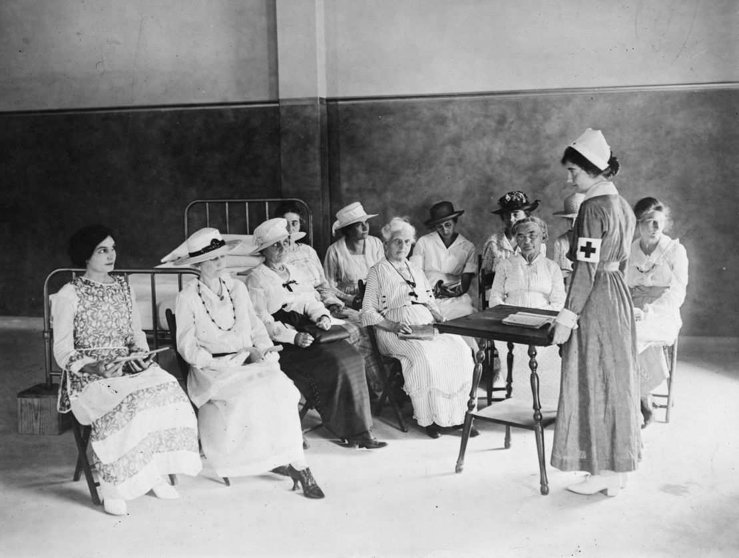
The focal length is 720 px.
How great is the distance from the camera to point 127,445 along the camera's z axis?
3830 mm

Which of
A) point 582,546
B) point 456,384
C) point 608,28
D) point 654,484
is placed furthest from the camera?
point 608,28

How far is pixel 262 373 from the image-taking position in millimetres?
4332

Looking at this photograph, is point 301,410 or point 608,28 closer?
point 301,410

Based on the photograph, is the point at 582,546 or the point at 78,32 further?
the point at 78,32

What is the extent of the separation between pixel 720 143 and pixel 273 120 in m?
4.76

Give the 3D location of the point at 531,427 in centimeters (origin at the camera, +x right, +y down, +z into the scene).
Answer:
(93, 85, 412)

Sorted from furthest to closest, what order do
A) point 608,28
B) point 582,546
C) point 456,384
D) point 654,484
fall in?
point 608,28
point 456,384
point 654,484
point 582,546

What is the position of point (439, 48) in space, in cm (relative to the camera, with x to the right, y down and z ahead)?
(75, -250, 777)

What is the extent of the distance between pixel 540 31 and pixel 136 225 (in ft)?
16.7

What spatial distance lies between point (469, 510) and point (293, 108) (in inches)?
208

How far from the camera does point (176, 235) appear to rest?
28.0ft

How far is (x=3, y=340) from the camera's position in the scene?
320 inches

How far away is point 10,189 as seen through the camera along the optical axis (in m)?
8.79

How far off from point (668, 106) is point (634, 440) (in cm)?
466

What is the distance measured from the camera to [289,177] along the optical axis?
312 inches

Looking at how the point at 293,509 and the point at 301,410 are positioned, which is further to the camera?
the point at 301,410

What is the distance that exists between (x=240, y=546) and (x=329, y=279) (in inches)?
144

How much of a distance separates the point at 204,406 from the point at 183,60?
5.32 meters

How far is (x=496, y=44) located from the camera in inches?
301

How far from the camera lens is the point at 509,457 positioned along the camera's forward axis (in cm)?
464

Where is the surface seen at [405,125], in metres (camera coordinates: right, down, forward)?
(0.40, -1.71, 7.99)

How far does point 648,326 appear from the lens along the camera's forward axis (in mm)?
5113
